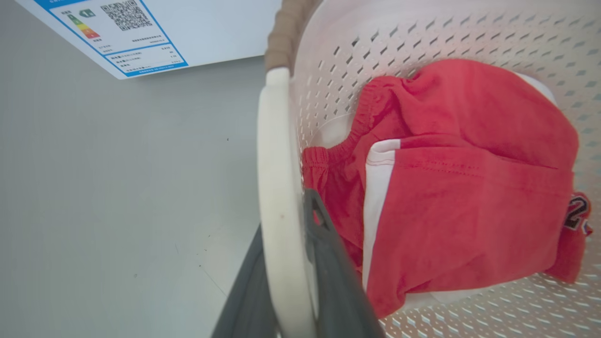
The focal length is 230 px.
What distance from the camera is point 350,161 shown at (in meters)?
0.178

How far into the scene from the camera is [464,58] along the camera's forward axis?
0.167m

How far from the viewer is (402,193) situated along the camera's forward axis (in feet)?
0.486

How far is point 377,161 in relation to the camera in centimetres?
15.2

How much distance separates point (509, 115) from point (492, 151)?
0.091ft

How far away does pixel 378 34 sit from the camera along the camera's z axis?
137 millimetres

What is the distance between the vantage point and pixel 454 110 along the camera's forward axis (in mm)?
155

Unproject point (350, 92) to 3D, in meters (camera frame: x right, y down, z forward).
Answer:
(0.038, -0.065, 0.173)

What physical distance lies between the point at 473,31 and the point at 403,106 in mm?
67

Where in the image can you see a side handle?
[277, 155]

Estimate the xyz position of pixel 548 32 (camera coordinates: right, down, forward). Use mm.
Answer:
(171, -101, 145)

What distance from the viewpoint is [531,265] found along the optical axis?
0.152m

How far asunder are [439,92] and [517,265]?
0.132 meters

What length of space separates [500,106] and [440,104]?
0.047 metres

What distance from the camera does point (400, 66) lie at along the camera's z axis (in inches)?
6.51
